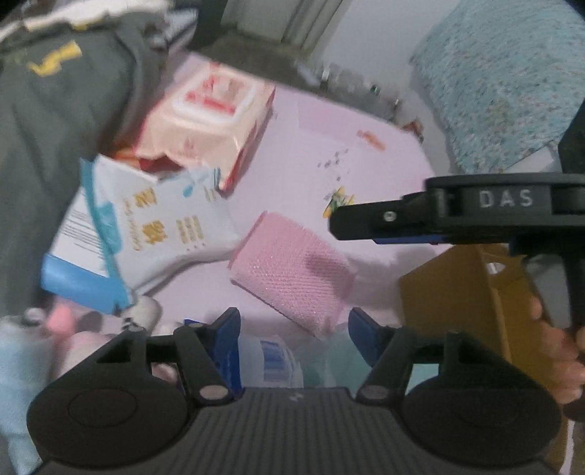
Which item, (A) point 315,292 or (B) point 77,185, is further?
(A) point 315,292

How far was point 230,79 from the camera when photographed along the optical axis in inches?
10.75

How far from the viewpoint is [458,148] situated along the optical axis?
1.080 metres

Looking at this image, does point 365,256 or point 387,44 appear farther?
point 387,44

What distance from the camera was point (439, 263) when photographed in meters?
0.255

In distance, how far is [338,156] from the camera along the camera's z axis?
0.370 m

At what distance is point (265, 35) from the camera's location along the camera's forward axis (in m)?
1.536

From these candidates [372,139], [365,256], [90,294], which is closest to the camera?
[90,294]

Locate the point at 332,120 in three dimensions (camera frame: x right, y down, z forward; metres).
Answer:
(0.064, -0.213, 0.413)

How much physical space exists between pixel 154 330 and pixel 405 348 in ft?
0.573

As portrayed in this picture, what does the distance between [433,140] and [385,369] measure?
1545 millimetres

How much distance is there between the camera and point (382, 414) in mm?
51

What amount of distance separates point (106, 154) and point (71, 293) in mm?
135

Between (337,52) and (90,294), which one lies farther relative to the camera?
(337,52)

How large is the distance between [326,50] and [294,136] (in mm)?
1639

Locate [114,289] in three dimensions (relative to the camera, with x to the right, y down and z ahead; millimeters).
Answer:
(-129, 28, 166)

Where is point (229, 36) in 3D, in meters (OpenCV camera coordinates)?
(-0.438, -1.463, 1.421)

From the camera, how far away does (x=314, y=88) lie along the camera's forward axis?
4.614ft

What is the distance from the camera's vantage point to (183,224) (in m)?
0.190

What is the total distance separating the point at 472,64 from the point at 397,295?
1.430m

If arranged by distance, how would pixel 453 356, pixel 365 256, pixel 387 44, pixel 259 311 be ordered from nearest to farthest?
pixel 453 356 < pixel 259 311 < pixel 365 256 < pixel 387 44

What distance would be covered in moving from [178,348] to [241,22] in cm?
216.7

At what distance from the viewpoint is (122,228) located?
6.41 inches
